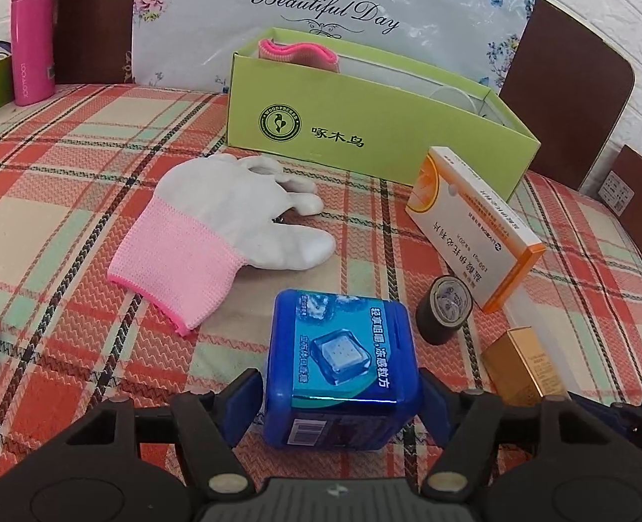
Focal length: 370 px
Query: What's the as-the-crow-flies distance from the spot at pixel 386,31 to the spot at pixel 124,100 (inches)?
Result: Estimated: 12.5 in.
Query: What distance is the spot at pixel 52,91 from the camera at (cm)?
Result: Its depth is about 37.6 cm.
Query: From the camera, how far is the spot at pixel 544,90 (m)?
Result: 0.400 m.
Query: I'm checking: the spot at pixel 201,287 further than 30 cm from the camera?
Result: no
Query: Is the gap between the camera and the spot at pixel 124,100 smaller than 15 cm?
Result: no
